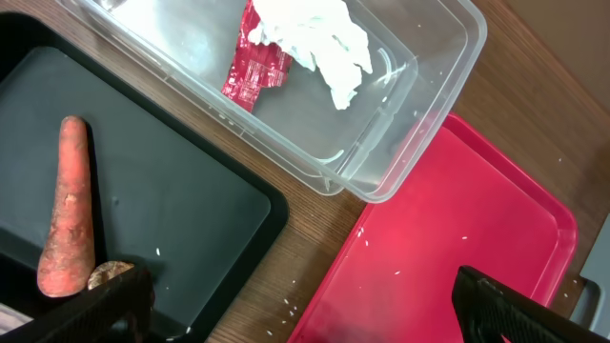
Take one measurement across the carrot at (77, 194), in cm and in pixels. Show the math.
True size: about 12.7 cm
Edges: (61, 295), (86, 138)
Size in the image = sqrt((86 - 61)^2 + (295 - 138)^2) = 159 px
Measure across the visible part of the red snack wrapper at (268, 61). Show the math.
True size: about 5.0 cm
Edges: (235, 52), (288, 67)
Size in the image = sqrt((288 - 235)^2 + (67 - 52)^2) = 55 px
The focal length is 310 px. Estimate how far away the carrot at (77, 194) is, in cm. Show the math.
Distance = focal length * true size / size in the image = 310 * 12.7 / 159 = 24.8 cm
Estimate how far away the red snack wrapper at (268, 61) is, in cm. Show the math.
Distance = focal length * true size / size in the image = 310 * 5.0 / 55 = 28.2 cm
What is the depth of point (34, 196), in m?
0.26
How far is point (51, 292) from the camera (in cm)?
23.6
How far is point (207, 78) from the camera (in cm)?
29.2
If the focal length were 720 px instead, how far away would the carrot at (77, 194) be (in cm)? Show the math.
Distance = focal length * true size / size in the image = 720 * 12.7 / 159 = 57.5 cm
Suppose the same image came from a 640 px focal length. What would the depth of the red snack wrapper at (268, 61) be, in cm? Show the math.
Distance = focal length * true size / size in the image = 640 * 5.0 / 55 = 58.2 cm
